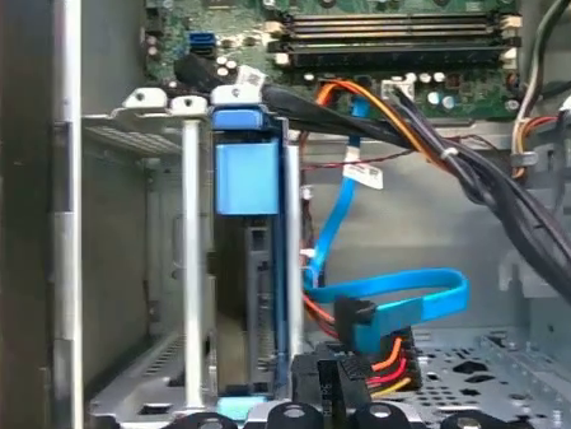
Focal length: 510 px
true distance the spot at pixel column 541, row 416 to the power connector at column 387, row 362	8.8 cm
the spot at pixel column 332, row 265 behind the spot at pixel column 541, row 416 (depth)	12.6 cm
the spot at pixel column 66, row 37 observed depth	17.7 cm
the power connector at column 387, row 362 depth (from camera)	18.4 cm
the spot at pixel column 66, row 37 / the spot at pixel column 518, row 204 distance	20.6 cm
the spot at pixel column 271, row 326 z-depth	19.4 cm
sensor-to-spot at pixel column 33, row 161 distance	17.2 cm
